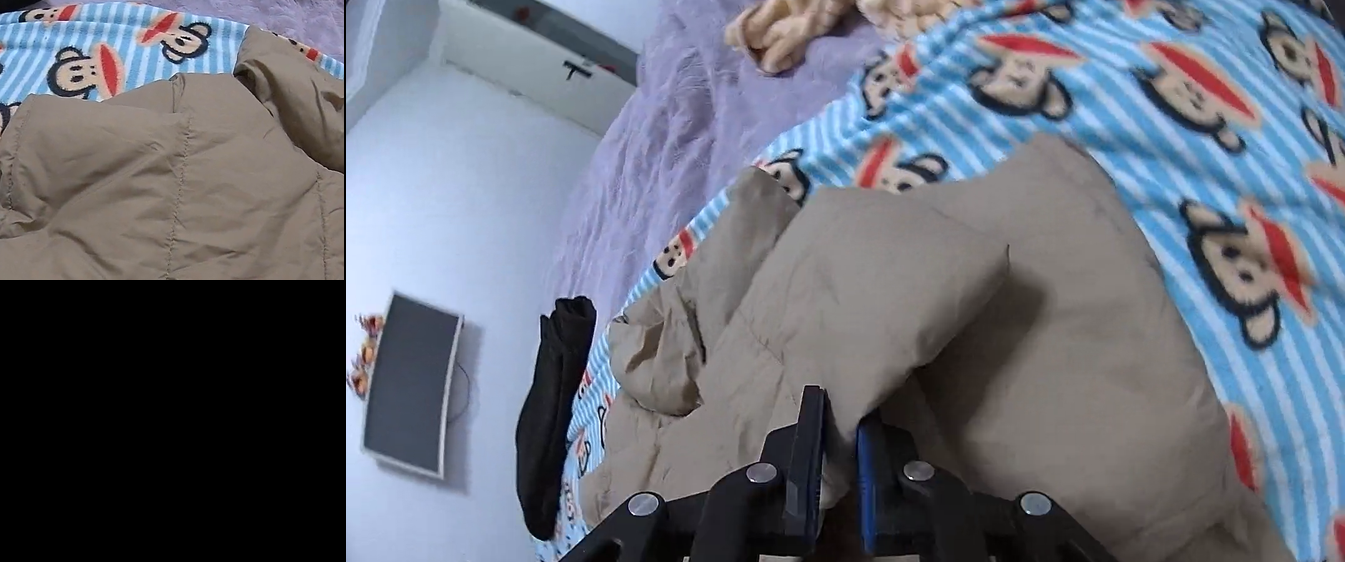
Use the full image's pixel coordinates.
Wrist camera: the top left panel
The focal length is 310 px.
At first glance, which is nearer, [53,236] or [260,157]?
[53,236]

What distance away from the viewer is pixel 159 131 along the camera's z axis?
0.590 ft

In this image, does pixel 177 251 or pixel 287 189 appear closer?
pixel 177 251

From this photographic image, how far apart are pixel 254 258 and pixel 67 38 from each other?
268 millimetres

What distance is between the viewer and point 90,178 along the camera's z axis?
159 millimetres

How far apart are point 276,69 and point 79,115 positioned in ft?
0.512

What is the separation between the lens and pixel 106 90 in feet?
0.869

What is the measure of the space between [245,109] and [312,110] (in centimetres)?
5.4

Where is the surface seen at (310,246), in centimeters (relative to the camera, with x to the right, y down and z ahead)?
(8.4, 6.0, 16.5)

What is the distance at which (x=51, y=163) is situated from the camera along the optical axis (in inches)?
6.25

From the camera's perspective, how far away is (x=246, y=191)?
17.1cm

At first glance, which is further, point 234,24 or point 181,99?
point 234,24

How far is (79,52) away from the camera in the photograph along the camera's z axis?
290 mm

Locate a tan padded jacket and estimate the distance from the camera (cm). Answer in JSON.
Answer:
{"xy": [188, 224], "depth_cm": 15.4}

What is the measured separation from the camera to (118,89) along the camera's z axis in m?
0.268

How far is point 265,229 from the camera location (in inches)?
6.38

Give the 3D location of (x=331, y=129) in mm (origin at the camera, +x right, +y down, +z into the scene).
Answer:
(124, -13, 220)

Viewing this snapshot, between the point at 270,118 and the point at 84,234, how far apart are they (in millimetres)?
156
